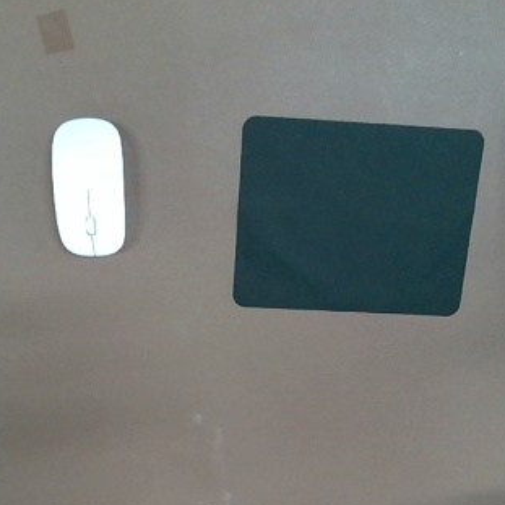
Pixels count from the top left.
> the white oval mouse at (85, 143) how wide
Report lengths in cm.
5.7 cm.
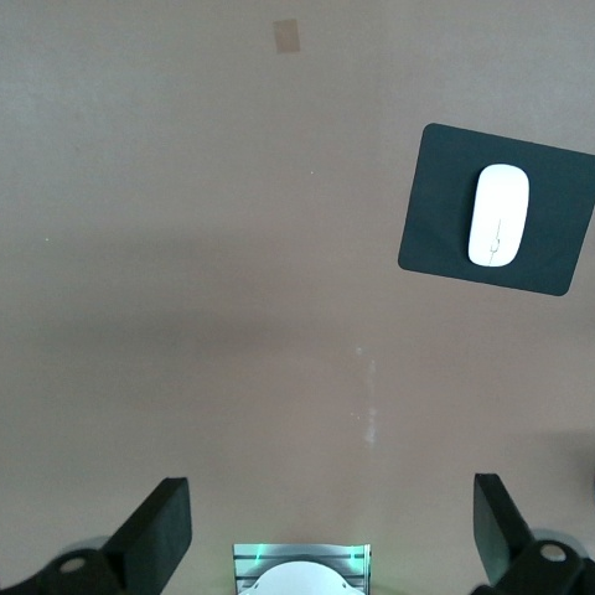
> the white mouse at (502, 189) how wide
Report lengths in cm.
5.7 cm.
